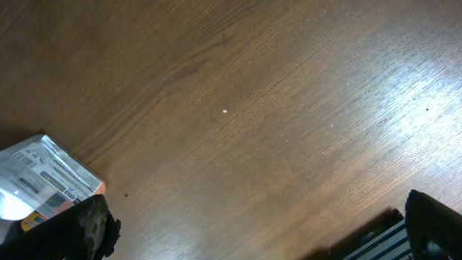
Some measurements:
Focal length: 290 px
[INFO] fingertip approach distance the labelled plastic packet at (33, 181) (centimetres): 16.4
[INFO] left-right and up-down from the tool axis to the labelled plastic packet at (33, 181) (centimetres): left 22.4, down 12.4
